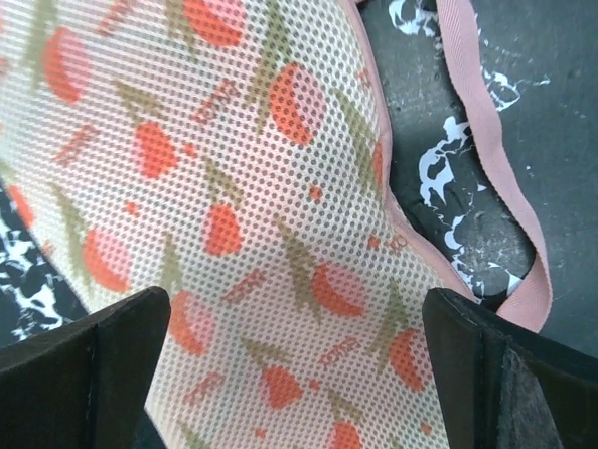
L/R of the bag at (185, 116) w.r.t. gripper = left
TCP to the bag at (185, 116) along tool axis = 2.7 inches
